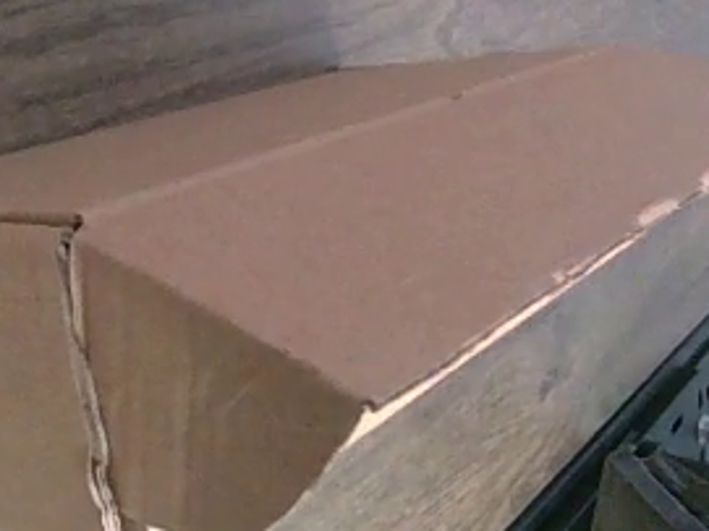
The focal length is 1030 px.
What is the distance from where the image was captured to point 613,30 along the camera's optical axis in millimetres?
485

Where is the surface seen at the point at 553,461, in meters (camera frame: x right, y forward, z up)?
(0.087, 0.478, -0.085)

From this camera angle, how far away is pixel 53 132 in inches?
9.24

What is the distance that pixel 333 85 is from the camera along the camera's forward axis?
0.871ft

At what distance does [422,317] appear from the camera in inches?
4.88

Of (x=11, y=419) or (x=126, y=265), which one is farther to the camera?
(x=11, y=419)

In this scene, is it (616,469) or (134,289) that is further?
(134,289)

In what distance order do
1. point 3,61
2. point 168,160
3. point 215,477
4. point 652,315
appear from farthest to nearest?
point 652,315, point 3,61, point 168,160, point 215,477

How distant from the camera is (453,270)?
5.33 inches

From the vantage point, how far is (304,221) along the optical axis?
0.479 ft

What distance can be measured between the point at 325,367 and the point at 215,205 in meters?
0.044

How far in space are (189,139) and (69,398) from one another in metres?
0.074

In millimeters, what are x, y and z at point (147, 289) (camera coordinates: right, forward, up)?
(-26, 126, -3)

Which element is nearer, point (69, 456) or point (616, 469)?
point (616, 469)

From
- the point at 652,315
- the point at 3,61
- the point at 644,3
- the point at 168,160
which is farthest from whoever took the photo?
the point at 652,315

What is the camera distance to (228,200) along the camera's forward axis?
14.9 cm

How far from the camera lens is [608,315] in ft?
1.677

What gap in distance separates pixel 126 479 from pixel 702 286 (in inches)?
21.07

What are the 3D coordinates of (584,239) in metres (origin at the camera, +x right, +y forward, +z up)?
(0.032, 0.149, 0.004)

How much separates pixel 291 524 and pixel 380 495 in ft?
0.160

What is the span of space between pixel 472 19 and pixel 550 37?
0.066m

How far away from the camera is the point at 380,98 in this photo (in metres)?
0.221

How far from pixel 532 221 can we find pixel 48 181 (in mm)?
79
